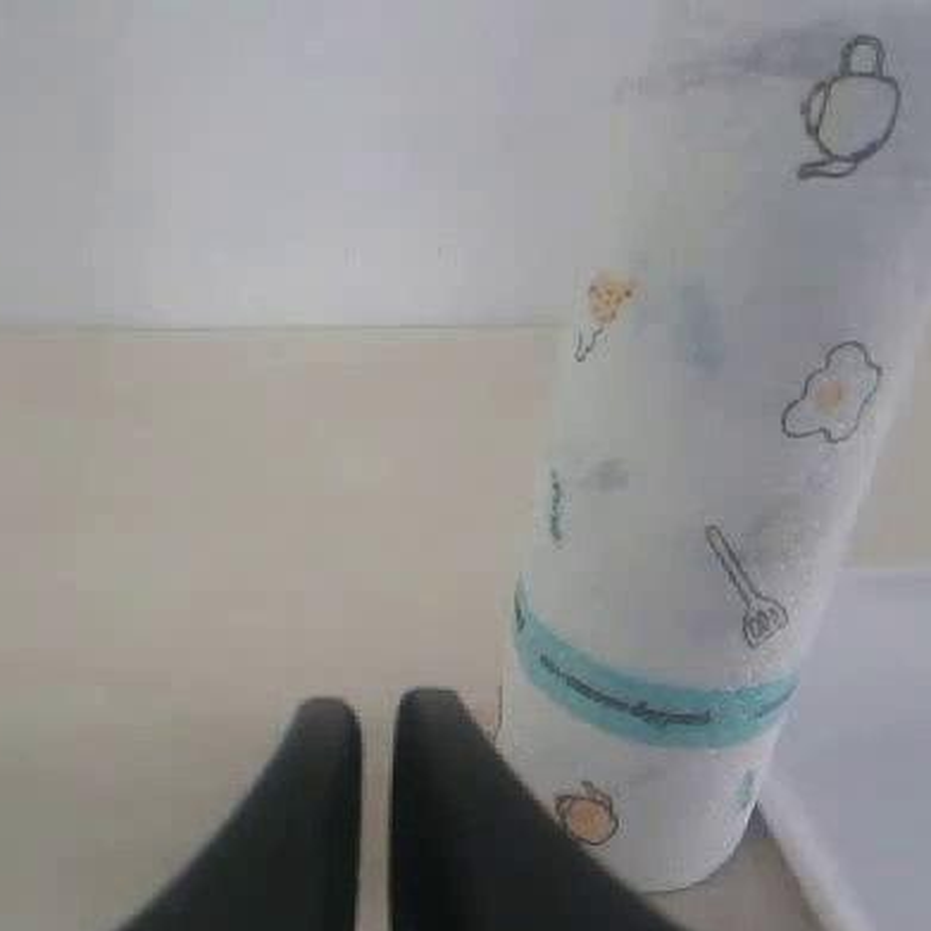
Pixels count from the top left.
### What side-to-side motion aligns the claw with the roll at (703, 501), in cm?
7.3 cm to the right

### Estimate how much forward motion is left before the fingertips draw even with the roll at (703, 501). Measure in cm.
15.3 cm

